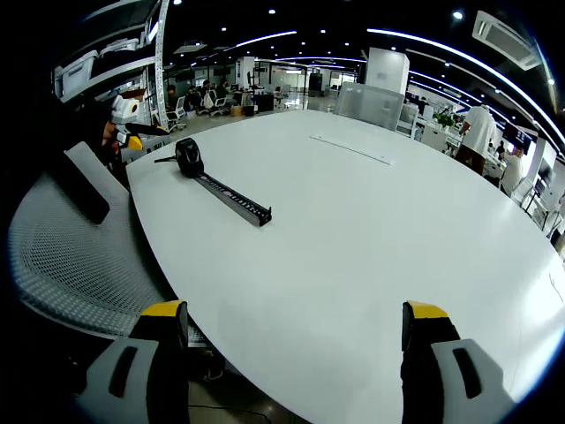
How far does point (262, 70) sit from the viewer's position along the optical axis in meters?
4.815

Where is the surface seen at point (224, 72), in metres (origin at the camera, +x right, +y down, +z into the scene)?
(-2.263, -4.977, 4.765)

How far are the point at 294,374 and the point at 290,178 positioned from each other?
352 millimetres

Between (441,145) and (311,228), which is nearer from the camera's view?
(311,228)

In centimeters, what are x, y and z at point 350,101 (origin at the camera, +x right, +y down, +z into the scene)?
(41.8, -79.6, 106.3)

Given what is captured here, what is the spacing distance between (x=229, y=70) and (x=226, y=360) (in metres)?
7.242

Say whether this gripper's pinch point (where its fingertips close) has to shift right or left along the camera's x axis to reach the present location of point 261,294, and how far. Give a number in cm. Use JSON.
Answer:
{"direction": "left", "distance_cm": 3.6}

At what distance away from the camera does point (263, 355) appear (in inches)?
5.69

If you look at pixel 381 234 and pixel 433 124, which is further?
pixel 433 124

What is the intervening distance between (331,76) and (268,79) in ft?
6.947

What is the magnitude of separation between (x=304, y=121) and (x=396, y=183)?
2.059 ft

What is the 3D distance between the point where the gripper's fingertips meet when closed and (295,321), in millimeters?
70

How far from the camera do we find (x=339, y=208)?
326 mm

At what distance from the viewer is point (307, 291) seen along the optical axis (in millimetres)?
203

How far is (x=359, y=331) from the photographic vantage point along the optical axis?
0.540ft

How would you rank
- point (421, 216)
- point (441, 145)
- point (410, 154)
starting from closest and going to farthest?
point (421, 216)
point (410, 154)
point (441, 145)

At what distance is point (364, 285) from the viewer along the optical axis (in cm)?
20.9

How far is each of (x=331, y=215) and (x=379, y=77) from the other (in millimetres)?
5193

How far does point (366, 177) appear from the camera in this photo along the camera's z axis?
42.6 cm

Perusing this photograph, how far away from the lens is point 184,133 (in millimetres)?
3151

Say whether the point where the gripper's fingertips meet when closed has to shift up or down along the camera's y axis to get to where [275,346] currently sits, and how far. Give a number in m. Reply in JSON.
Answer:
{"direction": "down", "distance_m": 0.067}

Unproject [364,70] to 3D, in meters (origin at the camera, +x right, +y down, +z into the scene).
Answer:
(1.964, -3.890, 3.545)

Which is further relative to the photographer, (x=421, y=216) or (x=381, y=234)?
(x=421, y=216)

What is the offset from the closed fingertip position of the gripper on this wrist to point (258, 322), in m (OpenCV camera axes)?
(-0.037, 0.049, 0.047)

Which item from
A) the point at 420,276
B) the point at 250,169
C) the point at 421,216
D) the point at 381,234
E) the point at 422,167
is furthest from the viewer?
the point at 422,167

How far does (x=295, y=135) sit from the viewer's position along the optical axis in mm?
648

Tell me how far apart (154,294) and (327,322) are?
0.218 m
